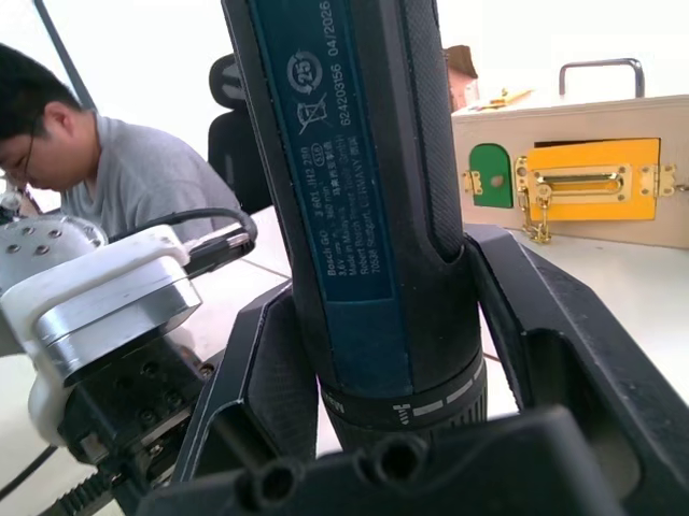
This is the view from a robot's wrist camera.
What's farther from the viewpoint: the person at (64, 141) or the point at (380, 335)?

the person at (64, 141)

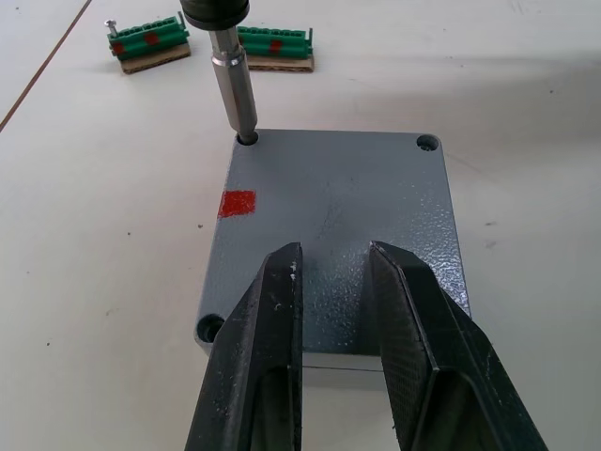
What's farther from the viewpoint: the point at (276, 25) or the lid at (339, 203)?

the point at (276, 25)

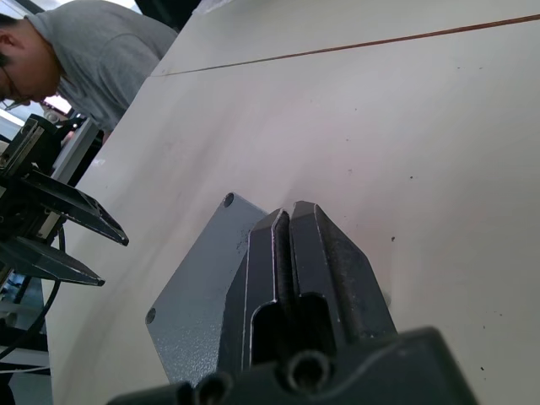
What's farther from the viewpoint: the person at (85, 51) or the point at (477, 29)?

the person at (85, 51)

